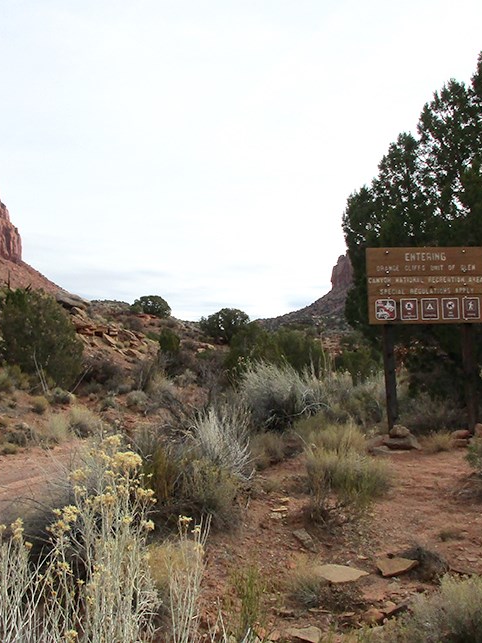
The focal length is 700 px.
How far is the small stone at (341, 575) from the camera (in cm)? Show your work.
Edge pixels: (313, 568), (367, 575)
Actual size ≈ 37.9 cm
Size in the image = sqrt((367 - 313)^2 + (575 - 568)^2) = 54 px
Depth = focal length * actual size / size in the image = 700 * 37.9 / 54 = 491.3 cm
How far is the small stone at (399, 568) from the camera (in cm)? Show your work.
Edge pixels: (376, 568), (418, 563)
Actual size ≈ 30.3 cm
Size in the image = sqrt((418 - 376)^2 + (568 - 563)^2) = 42 px
Depth = focal length * actual size / size in the image = 700 * 30.3 / 42 = 505.0 cm
